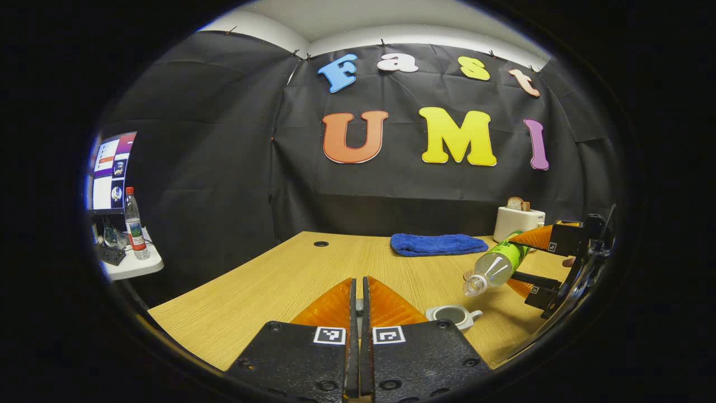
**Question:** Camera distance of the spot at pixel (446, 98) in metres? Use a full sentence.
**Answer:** The distance from the camera to the spot at pixel (446, 98) is 0.600 metres.

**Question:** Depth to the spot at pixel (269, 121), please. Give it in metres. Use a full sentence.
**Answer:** The camera is separated from the spot at pixel (269, 121) by 0.743 metres.

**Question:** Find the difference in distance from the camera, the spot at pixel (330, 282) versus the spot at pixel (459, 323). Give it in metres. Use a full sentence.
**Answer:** The depth of the spot at pixel (330, 282) minus the depth of the spot at pixel (459, 323) comes out to 0.206 metres.

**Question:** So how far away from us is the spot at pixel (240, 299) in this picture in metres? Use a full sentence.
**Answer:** By my estimate, the spot at pixel (240, 299) is 0.234 metres from the camera.

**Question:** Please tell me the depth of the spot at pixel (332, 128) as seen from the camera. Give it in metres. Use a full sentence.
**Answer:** The estimated depth of the spot at pixel (332, 128) from the camera is 0.748 metres.

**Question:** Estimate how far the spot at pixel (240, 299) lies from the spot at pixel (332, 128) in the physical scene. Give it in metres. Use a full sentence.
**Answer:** As the crow flies, the spot at pixel (332, 128) to the spot at pixel (240, 299) is 0.798 metres.

